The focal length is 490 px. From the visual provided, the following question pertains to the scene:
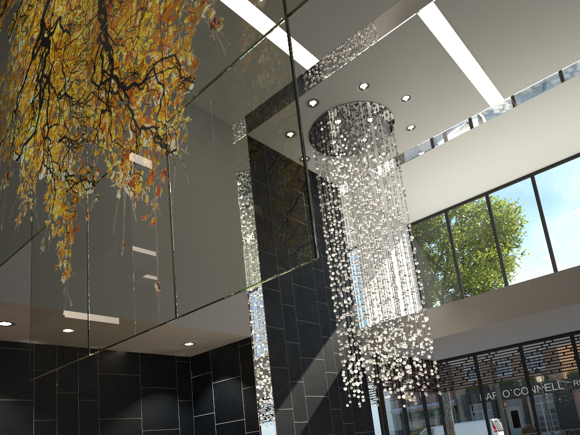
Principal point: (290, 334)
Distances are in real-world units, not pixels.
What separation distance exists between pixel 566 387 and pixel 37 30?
9009 mm

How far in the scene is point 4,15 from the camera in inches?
97.7

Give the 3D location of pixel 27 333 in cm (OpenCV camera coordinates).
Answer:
(-275, -2, 512)

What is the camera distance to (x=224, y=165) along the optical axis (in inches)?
45.4

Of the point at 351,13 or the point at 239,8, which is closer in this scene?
the point at 239,8

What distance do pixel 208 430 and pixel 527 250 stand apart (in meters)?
6.77

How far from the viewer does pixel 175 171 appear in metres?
1.29

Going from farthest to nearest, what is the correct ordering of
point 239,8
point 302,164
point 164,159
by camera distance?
1. point 164,159
2. point 239,8
3. point 302,164

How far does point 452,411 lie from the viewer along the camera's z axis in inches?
387

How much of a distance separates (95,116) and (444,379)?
9.34 metres

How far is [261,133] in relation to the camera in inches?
42.4

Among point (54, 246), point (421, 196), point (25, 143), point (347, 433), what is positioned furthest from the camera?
point (421, 196)

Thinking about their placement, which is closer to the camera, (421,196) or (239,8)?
(239,8)

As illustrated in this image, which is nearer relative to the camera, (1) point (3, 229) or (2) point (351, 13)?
(1) point (3, 229)

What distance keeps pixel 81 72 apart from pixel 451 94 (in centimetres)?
644

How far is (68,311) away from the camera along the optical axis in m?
1.63

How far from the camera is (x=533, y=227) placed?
916 centimetres

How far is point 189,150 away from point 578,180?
9.52m

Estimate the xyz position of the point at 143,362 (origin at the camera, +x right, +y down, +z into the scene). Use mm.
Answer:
(-1964, 366, 6525)

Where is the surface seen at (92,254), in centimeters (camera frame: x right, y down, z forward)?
(-63, -26, 156)

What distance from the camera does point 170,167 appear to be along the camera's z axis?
1.31 metres

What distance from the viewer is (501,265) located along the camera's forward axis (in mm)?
9461

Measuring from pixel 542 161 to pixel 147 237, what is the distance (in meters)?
9.53
